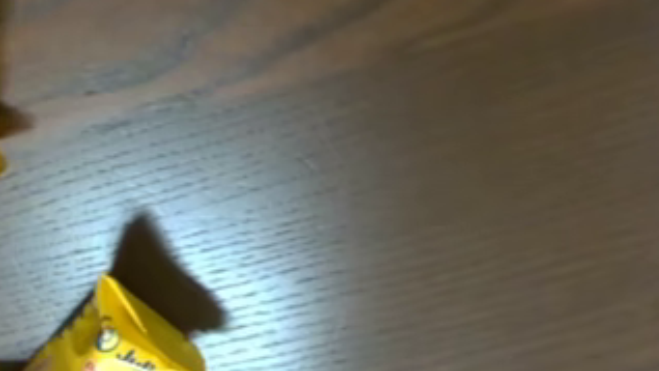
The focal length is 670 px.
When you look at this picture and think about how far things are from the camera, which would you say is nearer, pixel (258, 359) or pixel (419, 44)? pixel (419, 44)
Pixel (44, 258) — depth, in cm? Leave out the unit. 26.2
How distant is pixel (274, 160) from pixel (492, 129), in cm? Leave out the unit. 7.7
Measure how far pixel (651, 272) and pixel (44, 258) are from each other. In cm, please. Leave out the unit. 23.7
